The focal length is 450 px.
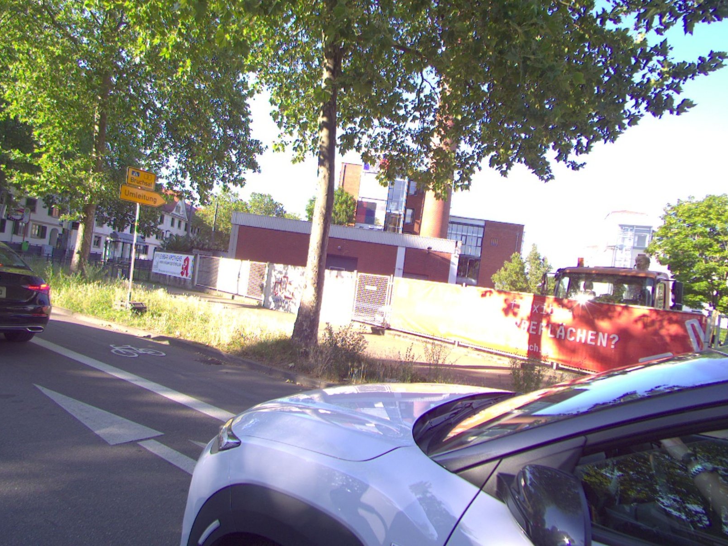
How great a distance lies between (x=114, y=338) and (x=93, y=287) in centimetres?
552

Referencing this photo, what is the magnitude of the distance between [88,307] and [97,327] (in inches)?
71.1

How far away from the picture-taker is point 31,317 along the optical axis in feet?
19.1

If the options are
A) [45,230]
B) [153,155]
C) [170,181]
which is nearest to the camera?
[153,155]

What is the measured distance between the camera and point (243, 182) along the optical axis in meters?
18.4

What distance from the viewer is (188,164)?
20.2 metres

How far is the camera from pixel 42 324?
230 inches

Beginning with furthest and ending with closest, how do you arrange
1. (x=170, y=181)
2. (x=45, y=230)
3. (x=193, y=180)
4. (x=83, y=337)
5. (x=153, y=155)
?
(x=45, y=230)
(x=193, y=180)
(x=170, y=181)
(x=153, y=155)
(x=83, y=337)

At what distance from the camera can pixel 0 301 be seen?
18.0 feet

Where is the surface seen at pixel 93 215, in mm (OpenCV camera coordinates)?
(-9665, -1947, 15502)

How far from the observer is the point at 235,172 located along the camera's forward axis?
64.8 ft

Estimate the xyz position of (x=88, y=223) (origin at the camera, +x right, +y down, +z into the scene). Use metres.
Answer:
(-9.78, -1.68, 15.42)

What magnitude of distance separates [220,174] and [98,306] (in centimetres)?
1162

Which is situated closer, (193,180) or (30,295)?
(30,295)

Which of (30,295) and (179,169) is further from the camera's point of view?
(179,169)

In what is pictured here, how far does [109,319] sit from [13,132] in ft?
99.9

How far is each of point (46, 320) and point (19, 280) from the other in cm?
60

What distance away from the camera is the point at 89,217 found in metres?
15.4

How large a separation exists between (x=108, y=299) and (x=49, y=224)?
2198 inches

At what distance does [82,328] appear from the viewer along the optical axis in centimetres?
868

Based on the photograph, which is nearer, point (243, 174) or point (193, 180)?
point (243, 174)

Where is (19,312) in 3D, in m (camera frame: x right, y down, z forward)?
(-4.45, 0.49, 5.54)

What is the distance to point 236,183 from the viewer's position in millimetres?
18127
